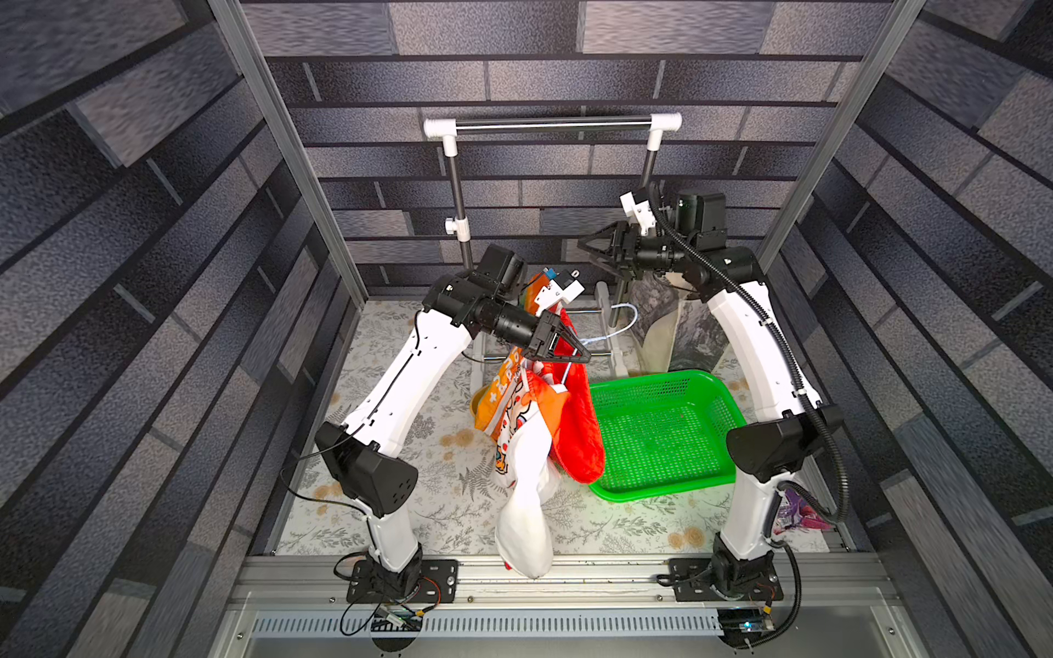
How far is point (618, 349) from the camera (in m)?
1.069
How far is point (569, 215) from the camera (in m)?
1.052
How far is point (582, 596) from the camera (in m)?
0.747
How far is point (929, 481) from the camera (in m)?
0.678
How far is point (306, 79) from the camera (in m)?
0.804
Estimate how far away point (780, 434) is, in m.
0.469
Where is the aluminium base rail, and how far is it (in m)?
(625, 606), 0.747 m
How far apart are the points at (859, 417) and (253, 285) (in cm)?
125.9
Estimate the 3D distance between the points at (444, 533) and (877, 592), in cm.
83.3
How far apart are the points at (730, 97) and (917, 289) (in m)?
0.516
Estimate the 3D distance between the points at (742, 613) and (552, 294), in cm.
68.8
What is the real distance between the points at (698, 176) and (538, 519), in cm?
87.1
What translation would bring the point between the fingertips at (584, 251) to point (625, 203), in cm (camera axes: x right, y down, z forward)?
6.5, -7.5, -3.1
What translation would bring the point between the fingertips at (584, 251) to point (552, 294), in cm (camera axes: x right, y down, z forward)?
-6.3, 8.6, -8.3
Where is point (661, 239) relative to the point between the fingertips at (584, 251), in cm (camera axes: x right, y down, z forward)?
11.3, -0.3, -7.6
